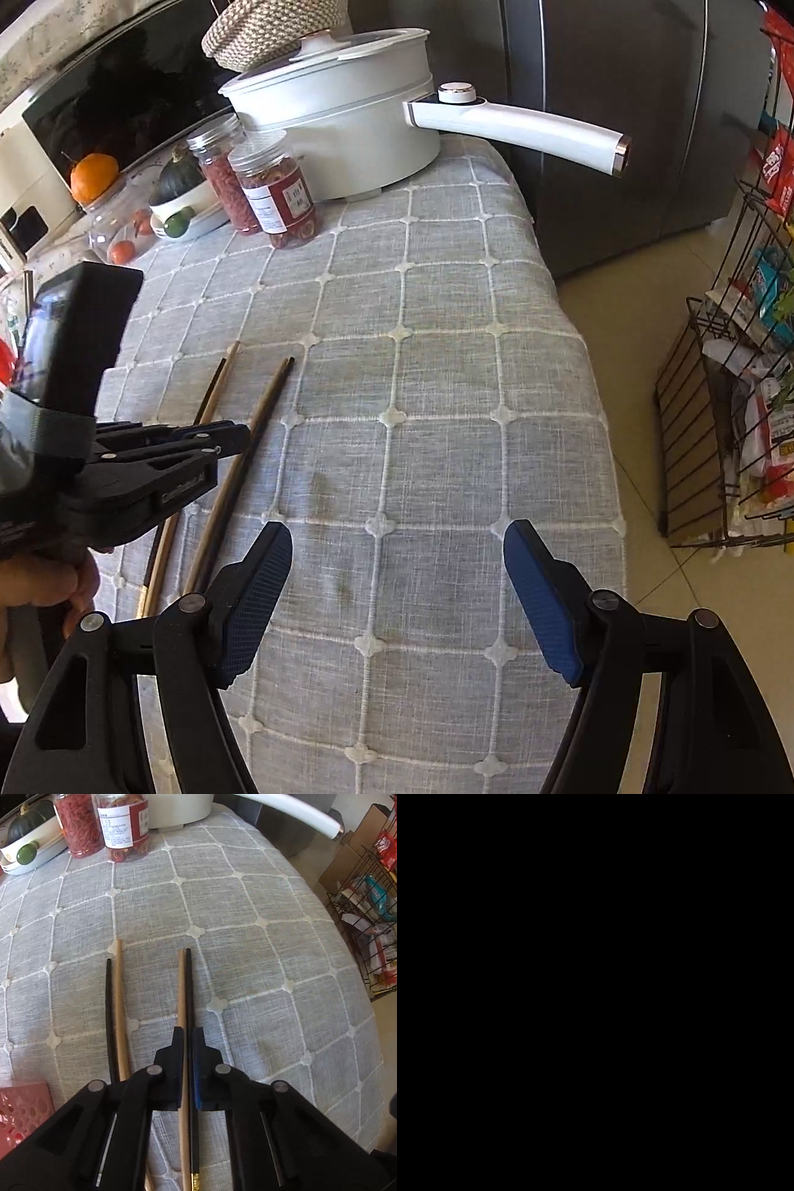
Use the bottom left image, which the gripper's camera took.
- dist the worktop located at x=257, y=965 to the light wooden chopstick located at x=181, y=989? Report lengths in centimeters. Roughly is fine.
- Somewhere around 7 centimeters.
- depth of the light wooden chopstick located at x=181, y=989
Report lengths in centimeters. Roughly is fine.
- Roughly 15 centimeters from the viewpoint.
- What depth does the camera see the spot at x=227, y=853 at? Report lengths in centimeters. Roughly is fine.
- 20 centimeters from the camera.
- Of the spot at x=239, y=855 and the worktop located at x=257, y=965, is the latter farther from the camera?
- no
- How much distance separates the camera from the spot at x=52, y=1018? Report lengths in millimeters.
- It's 127 millimeters away.
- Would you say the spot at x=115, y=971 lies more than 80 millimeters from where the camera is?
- yes
